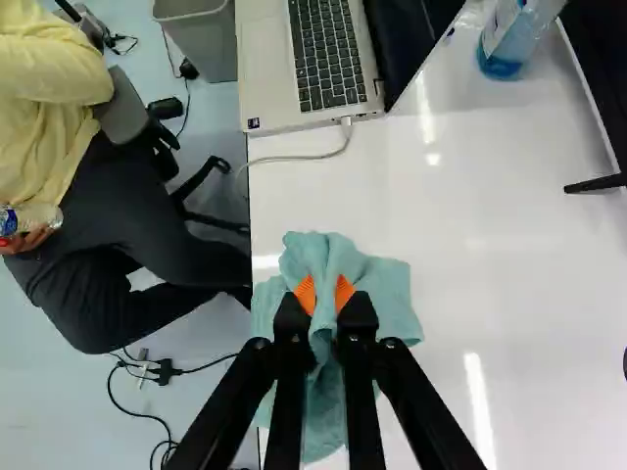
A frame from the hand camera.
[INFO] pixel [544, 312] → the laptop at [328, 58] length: 477 mm
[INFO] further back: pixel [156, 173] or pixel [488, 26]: pixel [156, 173]
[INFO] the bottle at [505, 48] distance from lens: 318 mm
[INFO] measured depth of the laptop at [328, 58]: 373 mm
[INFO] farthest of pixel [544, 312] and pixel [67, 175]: pixel [67, 175]
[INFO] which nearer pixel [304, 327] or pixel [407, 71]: pixel [304, 327]
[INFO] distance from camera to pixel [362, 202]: 336 mm
